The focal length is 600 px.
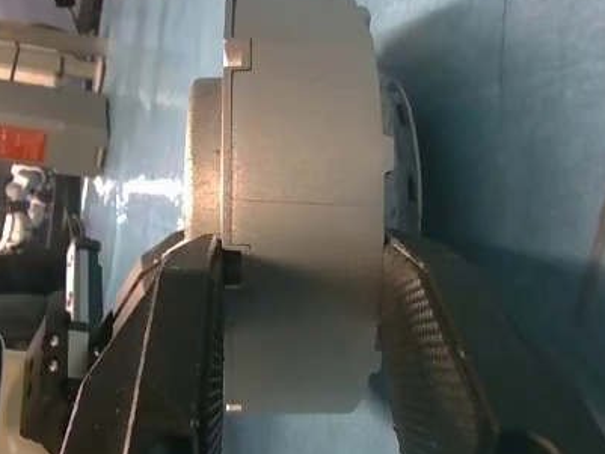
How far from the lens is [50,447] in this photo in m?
0.216

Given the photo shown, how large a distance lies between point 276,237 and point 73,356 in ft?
0.497

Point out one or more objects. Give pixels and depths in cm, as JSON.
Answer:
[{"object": "housing", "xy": [297, 121], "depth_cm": 9.5}]

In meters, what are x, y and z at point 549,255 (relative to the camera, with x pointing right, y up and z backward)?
(0.041, -0.005, -0.105)

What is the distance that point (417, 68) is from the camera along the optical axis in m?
0.145

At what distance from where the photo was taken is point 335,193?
0.305 feet

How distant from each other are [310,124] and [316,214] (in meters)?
0.015

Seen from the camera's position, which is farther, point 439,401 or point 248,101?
point 248,101

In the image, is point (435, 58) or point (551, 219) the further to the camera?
point (435, 58)

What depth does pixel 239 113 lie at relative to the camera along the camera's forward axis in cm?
9.5

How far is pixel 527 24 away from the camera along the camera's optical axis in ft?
0.374

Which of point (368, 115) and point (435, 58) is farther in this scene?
point (435, 58)

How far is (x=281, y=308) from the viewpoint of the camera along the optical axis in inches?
3.74

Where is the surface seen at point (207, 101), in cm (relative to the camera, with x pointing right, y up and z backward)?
(-1.7, 2.3, -10.7)

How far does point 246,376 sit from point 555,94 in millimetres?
72

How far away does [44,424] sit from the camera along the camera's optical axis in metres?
0.213

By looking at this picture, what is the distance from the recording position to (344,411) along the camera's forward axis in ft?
0.355

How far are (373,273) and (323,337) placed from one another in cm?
1.3
